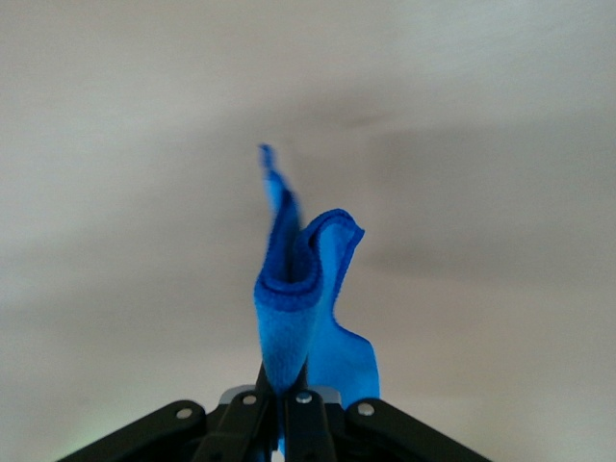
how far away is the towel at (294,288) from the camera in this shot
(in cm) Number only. 12.6
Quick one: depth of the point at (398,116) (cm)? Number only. 32.7
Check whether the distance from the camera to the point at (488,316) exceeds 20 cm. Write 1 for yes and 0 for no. 1
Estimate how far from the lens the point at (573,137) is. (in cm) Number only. 30.3
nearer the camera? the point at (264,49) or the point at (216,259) point at (264,49)
